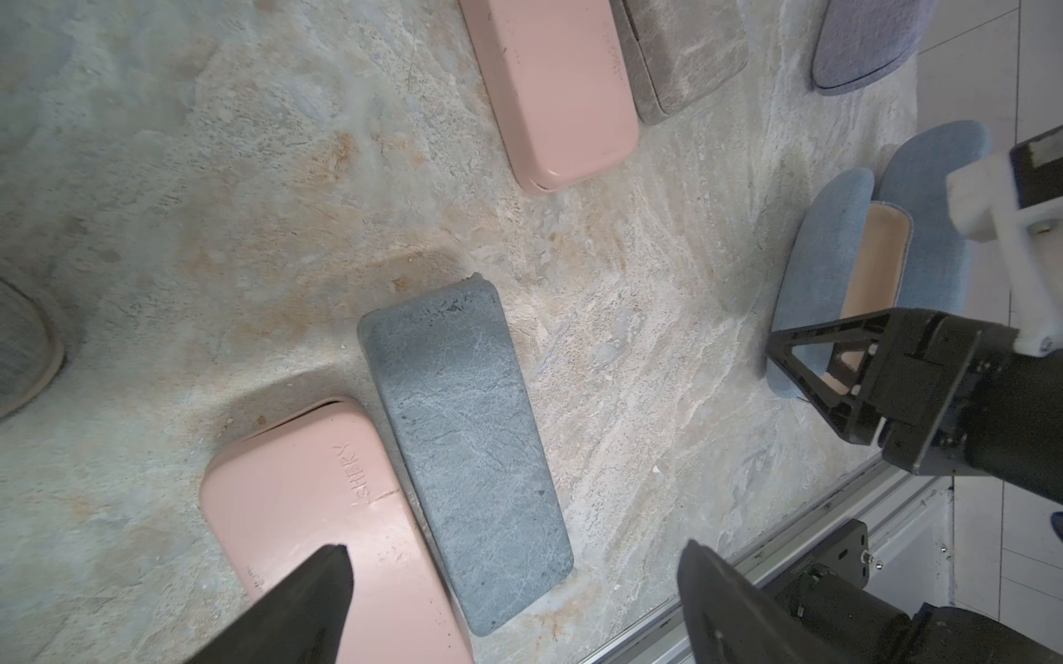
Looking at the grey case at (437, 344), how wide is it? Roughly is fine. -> 6 centimetres
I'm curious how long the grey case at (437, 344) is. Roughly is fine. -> 16 centimetres
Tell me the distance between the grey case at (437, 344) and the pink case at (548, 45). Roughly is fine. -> 14 centimetres
